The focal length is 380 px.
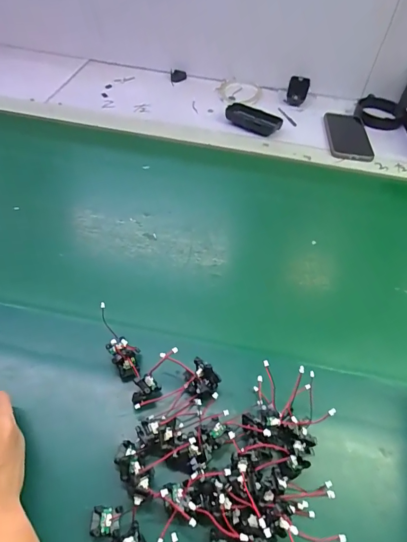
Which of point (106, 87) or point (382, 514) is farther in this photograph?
point (106, 87)

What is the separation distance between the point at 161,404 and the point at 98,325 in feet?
0.377

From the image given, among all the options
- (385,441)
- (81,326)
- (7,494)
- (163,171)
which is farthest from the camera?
(163,171)

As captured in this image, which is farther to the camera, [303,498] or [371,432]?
[371,432]

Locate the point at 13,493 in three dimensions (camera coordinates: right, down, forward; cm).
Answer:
(-13.8, 16.3, 27.6)

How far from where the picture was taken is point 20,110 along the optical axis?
73.6 centimetres

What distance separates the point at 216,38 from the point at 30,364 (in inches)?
30.92

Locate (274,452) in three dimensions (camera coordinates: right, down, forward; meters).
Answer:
(0.065, 0.166, 0.344)

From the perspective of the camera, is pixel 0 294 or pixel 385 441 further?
pixel 0 294

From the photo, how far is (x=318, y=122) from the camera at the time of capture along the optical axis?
765 millimetres

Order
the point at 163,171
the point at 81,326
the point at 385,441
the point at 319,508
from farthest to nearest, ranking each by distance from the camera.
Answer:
the point at 163,171 → the point at 81,326 → the point at 385,441 → the point at 319,508

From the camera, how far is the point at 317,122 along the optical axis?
2.508ft

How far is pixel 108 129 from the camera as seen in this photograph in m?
0.702

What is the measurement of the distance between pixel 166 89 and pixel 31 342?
0.658m

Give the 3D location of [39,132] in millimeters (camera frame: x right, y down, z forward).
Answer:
(-298, -252, 686)

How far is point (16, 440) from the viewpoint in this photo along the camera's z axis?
0.301 metres

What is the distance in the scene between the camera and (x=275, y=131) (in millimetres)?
720

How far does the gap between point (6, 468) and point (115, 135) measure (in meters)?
0.553

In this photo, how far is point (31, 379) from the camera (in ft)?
1.283

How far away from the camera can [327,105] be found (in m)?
0.804

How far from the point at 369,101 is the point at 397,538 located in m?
0.823

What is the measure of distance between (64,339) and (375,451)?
13.09 inches

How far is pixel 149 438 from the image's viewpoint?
0.328m
